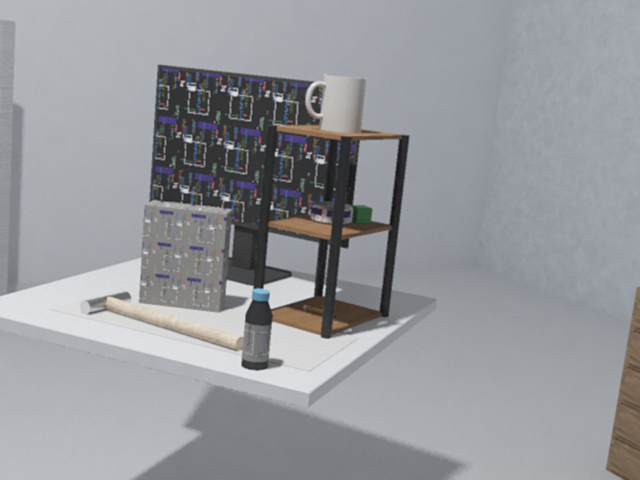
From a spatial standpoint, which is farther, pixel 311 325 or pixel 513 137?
pixel 513 137

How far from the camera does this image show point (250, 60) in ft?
15.884

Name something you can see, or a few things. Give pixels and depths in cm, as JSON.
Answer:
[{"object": "monitor", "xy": [230, 152], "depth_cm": 211.3}, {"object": "box", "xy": [185, 256], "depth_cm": 177.2}]

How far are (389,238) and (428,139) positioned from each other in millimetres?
3796

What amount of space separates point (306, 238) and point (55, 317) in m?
0.612

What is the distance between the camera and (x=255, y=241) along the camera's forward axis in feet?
7.010

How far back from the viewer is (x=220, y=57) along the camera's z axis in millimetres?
4751

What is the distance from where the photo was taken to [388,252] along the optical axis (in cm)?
185.1

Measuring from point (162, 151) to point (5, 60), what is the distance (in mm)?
1611

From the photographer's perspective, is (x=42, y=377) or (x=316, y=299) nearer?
(x=316, y=299)

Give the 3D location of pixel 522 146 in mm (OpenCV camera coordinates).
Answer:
(1265, -584, 5583)

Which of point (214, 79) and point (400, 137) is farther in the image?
point (214, 79)

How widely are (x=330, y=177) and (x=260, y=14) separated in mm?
3116

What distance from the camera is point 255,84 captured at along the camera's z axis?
205.5 centimetres

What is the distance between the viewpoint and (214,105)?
212.1 cm

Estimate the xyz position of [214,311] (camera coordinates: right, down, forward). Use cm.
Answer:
(-21.1, 14.3, 178.8)

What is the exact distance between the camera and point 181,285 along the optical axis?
5.853 feet

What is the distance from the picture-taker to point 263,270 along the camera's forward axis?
1.758m
